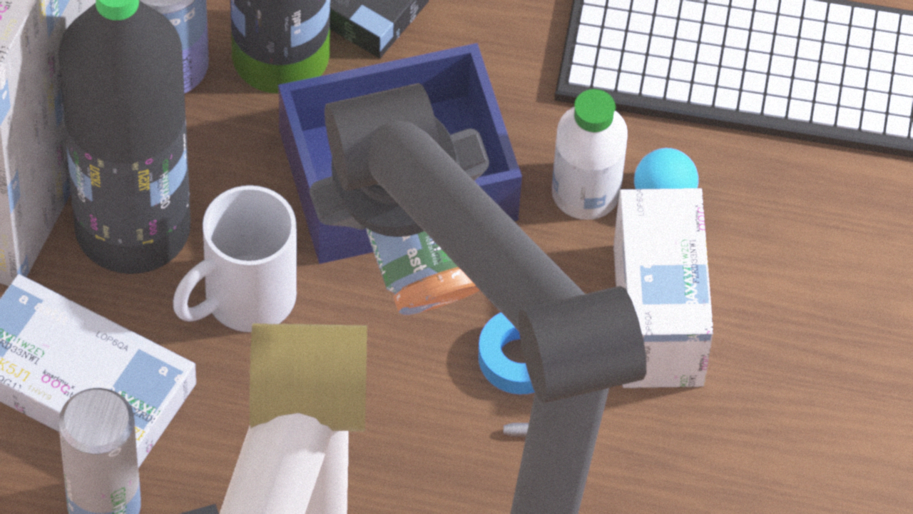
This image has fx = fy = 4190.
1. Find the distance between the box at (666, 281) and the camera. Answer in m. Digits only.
3.07
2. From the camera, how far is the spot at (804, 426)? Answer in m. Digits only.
3.10
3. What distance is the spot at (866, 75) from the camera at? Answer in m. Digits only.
3.25
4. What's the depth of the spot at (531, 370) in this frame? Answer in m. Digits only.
2.42
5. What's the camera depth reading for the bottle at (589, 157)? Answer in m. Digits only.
3.12
